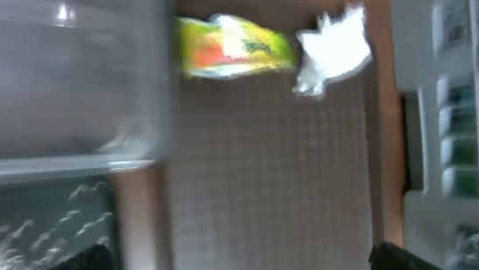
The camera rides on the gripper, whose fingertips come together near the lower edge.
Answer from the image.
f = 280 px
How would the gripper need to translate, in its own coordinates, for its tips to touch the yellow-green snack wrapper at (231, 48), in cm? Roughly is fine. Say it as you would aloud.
One centimetre to the left, four centimetres up and twenty-four centimetres forward.
